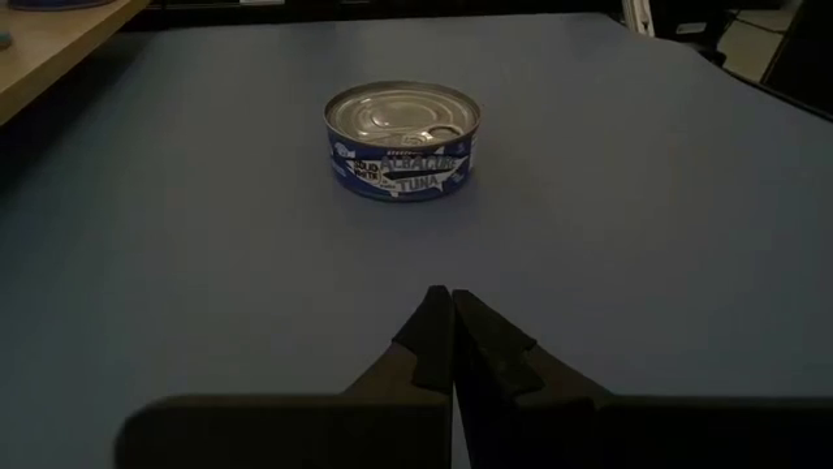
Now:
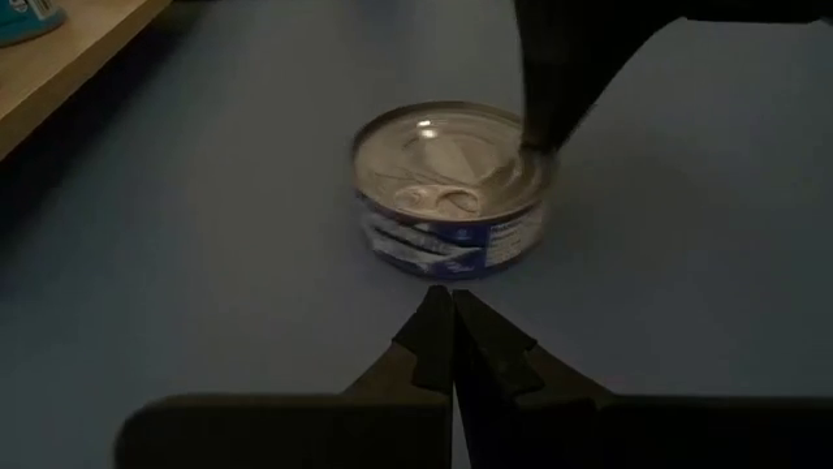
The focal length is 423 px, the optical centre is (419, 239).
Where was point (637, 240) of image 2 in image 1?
[546, 212]
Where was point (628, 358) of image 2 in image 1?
[539, 298]
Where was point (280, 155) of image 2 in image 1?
[231, 161]
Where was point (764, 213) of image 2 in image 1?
[646, 188]
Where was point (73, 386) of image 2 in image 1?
[39, 359]
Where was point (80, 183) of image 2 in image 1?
[30, 191]
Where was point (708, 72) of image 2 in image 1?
[603, 86]
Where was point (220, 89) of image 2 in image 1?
[169, 108]
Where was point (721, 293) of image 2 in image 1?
[612, 247]
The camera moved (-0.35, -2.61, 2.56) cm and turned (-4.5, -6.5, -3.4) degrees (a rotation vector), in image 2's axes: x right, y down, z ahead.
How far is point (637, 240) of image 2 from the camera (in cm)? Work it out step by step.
In image 1: (546, 212)
Lens distortion: small
Corrected for the turn = (546, 212) rotated by (4.5, 6.5, 3.4) degrees = (604, 186)
Shift in y = 186 - 240 = -54 px
Pixels from centre = 186 - 239 = -53 px
Depth = (focal length × move down - pixels from centre × move ahead) / shift = (423 × (-2.61) - (-53) × 2.56) / (-54) = (-1104.03 - (-135.68)) / (-54) = -968.35 / (-54) = 17.9 cm
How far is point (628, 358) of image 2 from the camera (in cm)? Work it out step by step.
In image 1: (539, 298)
Lens distortion: small
Corrected for the turn = (539, 298) rotated by (4.5, 6.5, 3.4) degrees = (589, 275)
Shift in y = 275 - 358 = -83 px
Pixels from centre = 275 - 239 = 36 px
Depth = (focal length × move down - pixels from centre × move ahead) / shift = (423 × (-2.61) - 36 × 2.56) / (-83) = (-1104.03 - 92.16) / (-83) = -1196.19 / (-83) = 14.4 cm
